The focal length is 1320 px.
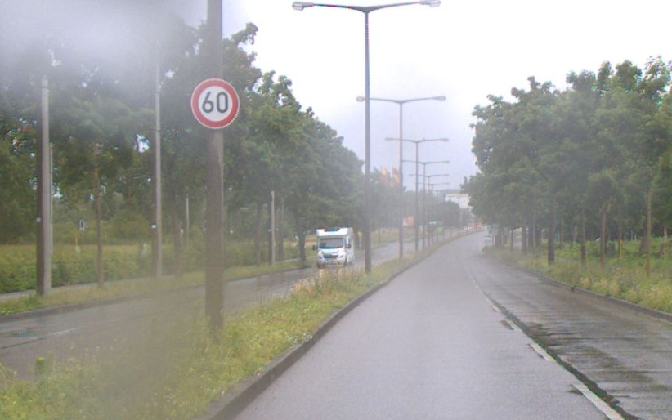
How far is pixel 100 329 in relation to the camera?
16352 mm

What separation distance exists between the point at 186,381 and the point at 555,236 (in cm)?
5951

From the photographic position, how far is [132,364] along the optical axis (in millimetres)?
12909

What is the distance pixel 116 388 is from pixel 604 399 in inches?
184

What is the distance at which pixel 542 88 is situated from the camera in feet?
228

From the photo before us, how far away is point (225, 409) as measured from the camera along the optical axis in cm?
1061

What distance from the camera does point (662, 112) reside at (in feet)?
126

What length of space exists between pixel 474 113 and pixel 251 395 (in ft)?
193

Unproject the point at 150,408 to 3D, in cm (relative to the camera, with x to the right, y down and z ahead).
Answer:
(-136, 139, 980)

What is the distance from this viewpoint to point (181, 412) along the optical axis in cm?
970

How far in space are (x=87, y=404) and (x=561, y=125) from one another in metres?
42.2

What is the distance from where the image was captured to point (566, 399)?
496 inches

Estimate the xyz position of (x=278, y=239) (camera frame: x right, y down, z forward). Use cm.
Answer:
(-72, 36, 1667)

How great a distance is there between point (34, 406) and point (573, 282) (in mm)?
37601

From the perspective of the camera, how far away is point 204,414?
404 inches

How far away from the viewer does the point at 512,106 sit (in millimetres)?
70273

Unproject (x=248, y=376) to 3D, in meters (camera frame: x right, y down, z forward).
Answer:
(-0.86, 1.57, 13.09)
